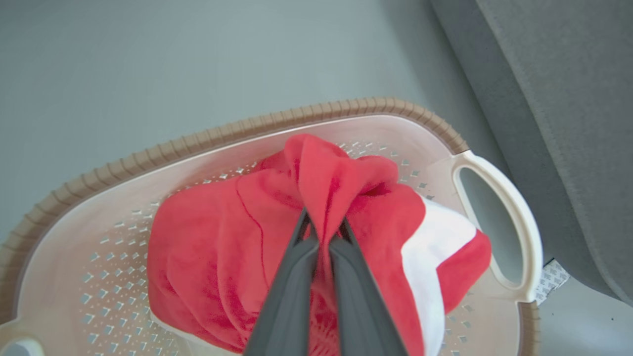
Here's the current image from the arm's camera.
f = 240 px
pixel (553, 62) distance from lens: 21.8cm
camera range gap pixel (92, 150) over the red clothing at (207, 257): 12.1cm
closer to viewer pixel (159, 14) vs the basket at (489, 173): the basket at (489, 173)
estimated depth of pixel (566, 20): 19.8cm
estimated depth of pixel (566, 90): 21.6cm
